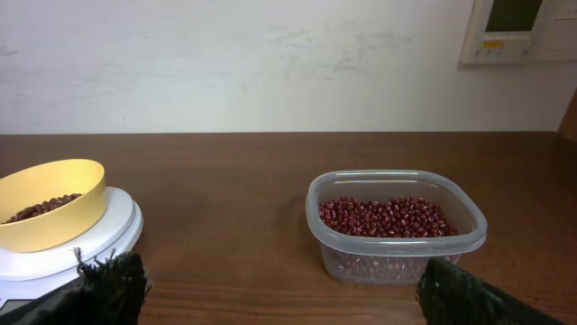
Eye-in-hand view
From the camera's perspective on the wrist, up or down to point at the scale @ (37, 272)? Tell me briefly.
Move the hand down.

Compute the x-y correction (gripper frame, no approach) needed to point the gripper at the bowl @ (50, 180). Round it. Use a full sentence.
It's 0.28 m left and 0.09 m down in the gripper's frame.

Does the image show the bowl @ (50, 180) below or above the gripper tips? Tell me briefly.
In the image, the bowl @ (50, 180) is above the gripper tips.

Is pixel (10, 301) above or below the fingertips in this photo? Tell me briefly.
In the photo, pixel (10, 301) is below the fingertips.

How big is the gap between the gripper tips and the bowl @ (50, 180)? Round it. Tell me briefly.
About 0.38 m.

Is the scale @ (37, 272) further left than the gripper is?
Yes

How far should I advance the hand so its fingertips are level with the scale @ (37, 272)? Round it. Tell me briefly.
0.13 m.

